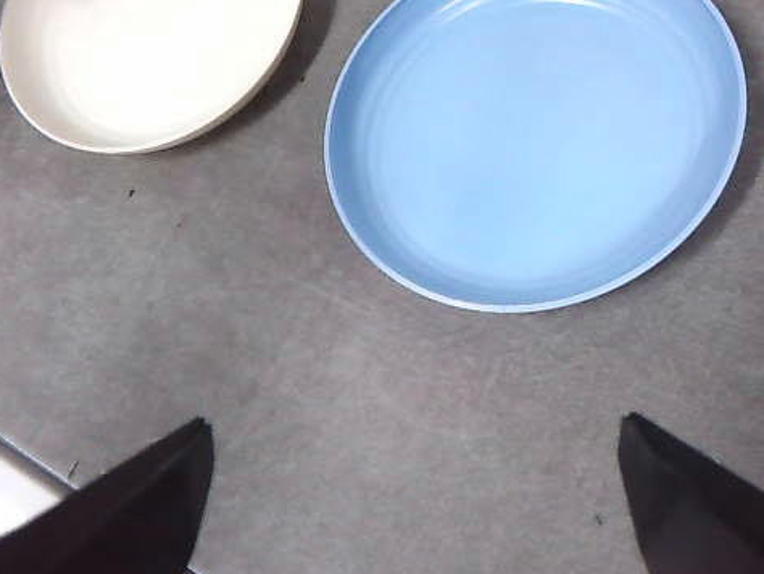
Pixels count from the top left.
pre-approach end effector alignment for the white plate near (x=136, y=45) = left: 17.5 centimeters, then up: 3.5 centimeters
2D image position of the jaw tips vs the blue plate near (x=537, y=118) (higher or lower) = lower
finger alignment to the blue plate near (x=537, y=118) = right: 6.1 centimeters, then up: 0.8 centimeters
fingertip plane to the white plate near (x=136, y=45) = 37.1 centimeters
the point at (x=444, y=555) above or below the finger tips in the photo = below
